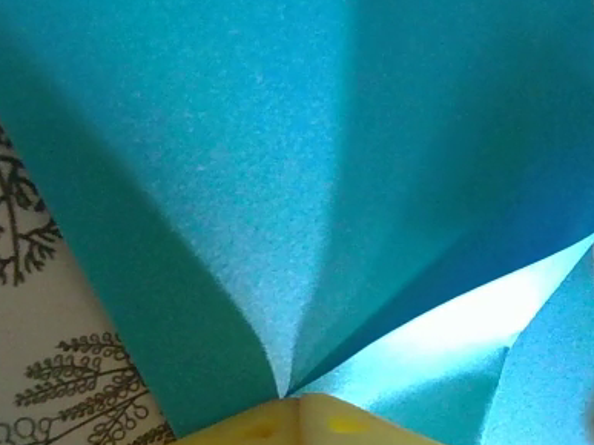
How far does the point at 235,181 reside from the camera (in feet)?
0.252

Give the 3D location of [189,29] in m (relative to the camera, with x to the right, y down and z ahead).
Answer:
(-0.012, -0.022, 0.068)

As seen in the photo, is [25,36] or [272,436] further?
[272,436]

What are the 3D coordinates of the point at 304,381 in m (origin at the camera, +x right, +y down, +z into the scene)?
(0.001, 0.025, 0.093)

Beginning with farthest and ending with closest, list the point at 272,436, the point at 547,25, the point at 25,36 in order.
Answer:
the point at 547,25, the point at 272,436, the point at 25,36

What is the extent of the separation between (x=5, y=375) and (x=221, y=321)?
0.027 metres

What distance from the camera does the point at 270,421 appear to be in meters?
0.082

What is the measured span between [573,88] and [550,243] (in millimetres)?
31

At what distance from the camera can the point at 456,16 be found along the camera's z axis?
9.1 cm

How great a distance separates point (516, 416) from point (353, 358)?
0.058 metres

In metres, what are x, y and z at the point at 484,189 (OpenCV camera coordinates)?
(0.033, -0.006, 0.106)

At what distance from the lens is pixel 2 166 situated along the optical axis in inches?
2.39

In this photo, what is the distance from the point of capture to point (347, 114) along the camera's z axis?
8.4 centimetres

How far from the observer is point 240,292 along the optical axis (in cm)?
8.2

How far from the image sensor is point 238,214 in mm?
78

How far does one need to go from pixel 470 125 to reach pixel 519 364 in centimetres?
5.9

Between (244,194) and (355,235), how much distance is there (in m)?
0.021

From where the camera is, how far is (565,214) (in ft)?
0.403

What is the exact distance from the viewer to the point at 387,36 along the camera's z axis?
0.084m

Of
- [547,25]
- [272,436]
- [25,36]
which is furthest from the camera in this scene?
[547,25]

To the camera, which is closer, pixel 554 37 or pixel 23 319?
pixel 23 319

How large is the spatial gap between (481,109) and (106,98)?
6.3 cm

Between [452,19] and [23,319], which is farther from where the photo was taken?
[452,19]
